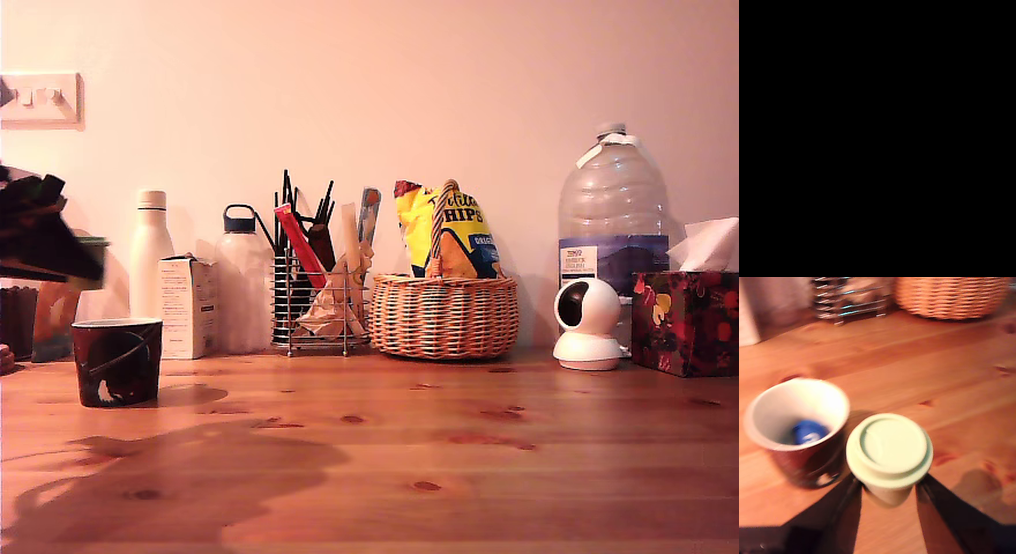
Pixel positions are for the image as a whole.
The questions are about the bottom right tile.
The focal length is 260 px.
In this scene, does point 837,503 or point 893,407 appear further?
point 893,407

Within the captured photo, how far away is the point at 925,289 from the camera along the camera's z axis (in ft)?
1.471

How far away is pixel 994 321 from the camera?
0.509 metres

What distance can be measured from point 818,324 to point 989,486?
0.385 metres

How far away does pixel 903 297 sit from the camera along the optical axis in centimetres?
48.5

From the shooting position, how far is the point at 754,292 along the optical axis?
44.8cm

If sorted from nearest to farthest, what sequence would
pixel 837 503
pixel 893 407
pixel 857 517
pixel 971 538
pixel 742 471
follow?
pixel 971 538 < pixel 837 503 < pixel 857 517 < pixel 742 471 < pixel 893 407

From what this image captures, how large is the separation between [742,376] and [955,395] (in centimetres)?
29.9

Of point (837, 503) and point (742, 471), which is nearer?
point (837, 503)

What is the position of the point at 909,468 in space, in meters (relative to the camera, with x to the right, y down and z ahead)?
(0.012, 0.019, 0.096)

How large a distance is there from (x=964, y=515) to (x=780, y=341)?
0.427 metres

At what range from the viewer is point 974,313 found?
0.481m

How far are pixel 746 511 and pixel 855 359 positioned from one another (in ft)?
0.845

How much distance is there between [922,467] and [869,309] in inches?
17.60

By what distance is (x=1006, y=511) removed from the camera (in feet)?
0.827

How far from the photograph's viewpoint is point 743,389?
35.3cm

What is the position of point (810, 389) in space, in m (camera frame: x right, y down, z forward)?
(-0.065, -0.025, 0.254)

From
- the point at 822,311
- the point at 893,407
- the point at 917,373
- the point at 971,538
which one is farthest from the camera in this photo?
the point at 822,311

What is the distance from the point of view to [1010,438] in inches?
12.33

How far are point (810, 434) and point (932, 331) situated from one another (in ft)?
1.057

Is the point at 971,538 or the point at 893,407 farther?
the point at 893,407

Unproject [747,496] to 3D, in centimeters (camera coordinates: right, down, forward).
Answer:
(-12.4, 7.8, 25.1)

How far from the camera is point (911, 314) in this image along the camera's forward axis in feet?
1.691
